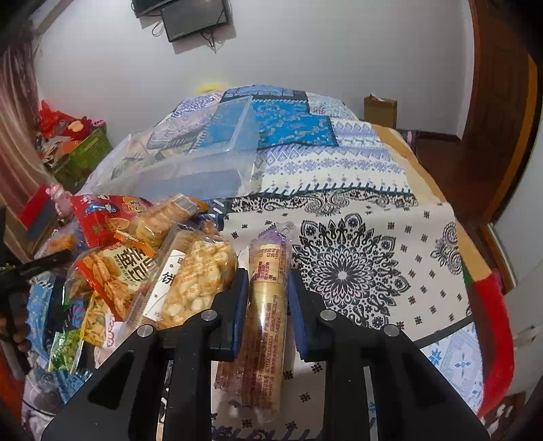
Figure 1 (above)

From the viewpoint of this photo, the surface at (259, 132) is 335 mm away.
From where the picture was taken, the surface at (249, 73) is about 1089 mm away.
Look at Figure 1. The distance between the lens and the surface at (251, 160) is 277 mm.
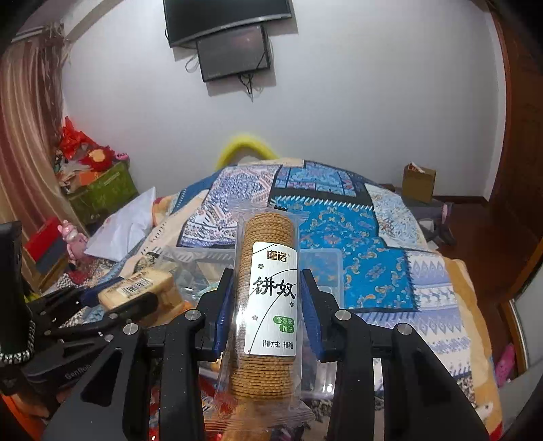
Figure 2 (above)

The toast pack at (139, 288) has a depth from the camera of 155 mm.
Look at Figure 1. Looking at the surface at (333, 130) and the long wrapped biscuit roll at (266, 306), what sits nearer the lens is the long wrapped biscuit roll at (266, 306).
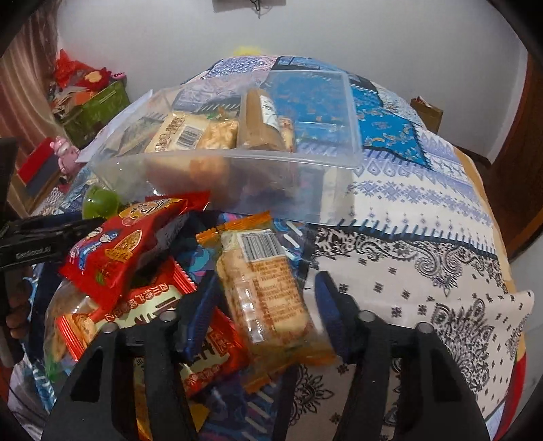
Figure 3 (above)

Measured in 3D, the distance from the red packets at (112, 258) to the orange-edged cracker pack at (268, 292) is 88 mm.
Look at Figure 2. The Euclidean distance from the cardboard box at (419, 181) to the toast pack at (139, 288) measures 1272 mm.
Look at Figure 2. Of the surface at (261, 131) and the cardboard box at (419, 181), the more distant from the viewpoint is the surface at (261, 131).
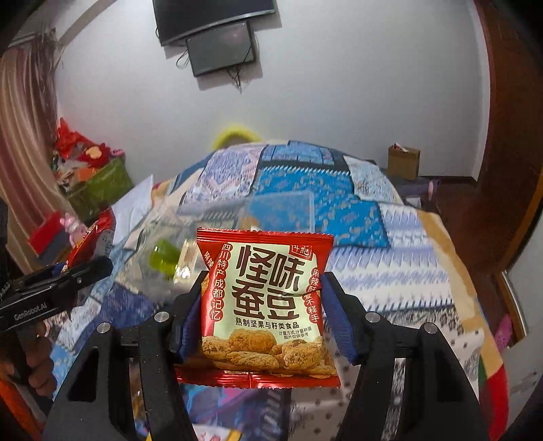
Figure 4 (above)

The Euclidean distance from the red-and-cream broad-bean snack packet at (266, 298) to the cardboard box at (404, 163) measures 1279 mm.
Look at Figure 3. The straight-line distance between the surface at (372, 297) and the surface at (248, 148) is 127 mm.
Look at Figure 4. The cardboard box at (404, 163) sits 1000 mm from the camera.
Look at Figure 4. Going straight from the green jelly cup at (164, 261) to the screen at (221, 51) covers 1207 mm.
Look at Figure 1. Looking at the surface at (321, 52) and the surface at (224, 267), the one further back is the surface at (321, 52).
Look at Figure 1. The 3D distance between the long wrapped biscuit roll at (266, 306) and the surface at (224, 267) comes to 46 mm.
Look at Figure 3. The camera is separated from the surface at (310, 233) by 155 mm.
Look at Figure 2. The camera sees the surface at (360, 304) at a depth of 242 mm.
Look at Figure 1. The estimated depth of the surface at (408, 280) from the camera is 128 mm.
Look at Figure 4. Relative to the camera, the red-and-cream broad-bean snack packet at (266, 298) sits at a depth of 98 mm.
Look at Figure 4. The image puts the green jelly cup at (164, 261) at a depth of 274 mm.
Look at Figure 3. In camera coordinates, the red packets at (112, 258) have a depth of 94 mm.
